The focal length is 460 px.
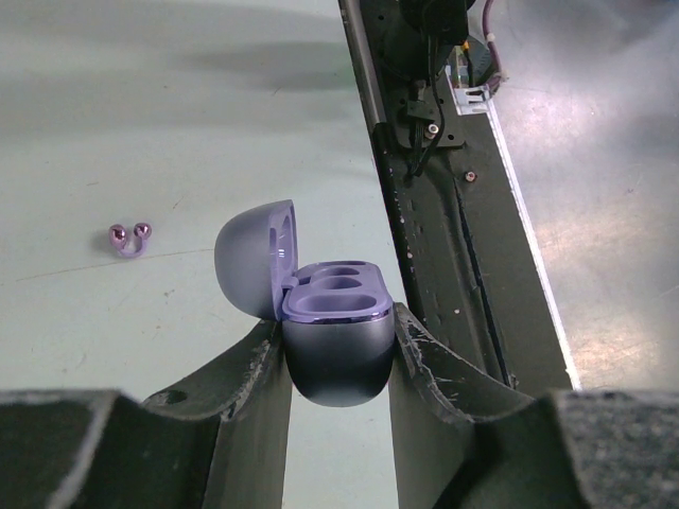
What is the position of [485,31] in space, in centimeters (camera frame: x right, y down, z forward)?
(15.6, -23.8, 48.1)

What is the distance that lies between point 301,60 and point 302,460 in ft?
1.140

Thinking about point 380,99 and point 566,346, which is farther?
point 380,99

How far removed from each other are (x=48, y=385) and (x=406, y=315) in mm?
286

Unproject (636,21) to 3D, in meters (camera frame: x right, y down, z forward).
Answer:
(0.367, -0.288, 0.551)

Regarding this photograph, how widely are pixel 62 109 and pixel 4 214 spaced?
96 mm

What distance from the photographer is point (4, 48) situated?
1.230ft

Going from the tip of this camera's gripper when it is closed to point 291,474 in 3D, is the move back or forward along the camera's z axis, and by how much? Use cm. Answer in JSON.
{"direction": "forward", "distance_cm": 16.9}

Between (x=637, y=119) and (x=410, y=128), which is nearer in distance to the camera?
(x=410, y=128)

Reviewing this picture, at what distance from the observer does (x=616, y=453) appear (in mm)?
31

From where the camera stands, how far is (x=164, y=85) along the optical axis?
39.5cm

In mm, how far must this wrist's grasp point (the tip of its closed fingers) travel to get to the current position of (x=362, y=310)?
46

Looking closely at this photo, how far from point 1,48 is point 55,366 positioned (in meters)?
0.265

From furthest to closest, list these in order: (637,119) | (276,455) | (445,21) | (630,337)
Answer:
(637,119) → (630,337) → (445,21) → (276,455)

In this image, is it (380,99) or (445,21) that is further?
(380,99)

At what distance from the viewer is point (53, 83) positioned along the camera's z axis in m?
0.374

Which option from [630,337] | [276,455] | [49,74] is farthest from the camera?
[630,337]

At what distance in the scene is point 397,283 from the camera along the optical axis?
381mm

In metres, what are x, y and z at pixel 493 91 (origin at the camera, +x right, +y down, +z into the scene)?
(0.158, -0.167, 0.463)

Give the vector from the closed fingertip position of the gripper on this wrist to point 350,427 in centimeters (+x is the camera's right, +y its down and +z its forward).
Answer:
(0.7, 10.9, 18.7)

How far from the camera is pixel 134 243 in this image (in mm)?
347

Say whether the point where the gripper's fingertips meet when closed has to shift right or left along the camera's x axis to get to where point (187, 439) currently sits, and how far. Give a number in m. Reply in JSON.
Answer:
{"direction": "left", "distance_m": 0.019}

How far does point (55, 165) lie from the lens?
1.160 feet

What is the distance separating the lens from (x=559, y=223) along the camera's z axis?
0.431m

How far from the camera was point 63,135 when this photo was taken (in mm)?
362

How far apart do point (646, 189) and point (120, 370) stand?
51.9 cm

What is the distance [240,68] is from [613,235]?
0.390 m
